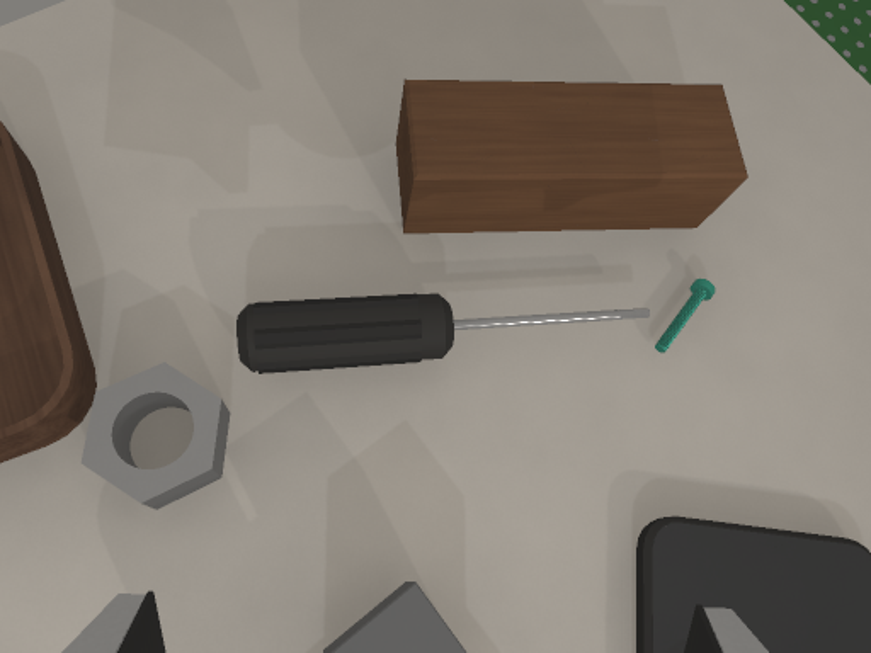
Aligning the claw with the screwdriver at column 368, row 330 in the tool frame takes 1.8 centimetres left and 0.8 centimetres up.
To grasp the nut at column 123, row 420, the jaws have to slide left.
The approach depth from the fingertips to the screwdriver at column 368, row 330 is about 9.3 centimetres.
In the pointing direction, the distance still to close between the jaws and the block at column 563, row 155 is 12.7 centimetres.
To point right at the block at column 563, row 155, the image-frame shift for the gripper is up.
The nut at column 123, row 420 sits 18.4 centimetres from the camera.
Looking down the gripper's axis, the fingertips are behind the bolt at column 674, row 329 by 12.1 centimetres.
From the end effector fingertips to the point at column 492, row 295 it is 12.9 centimetres.
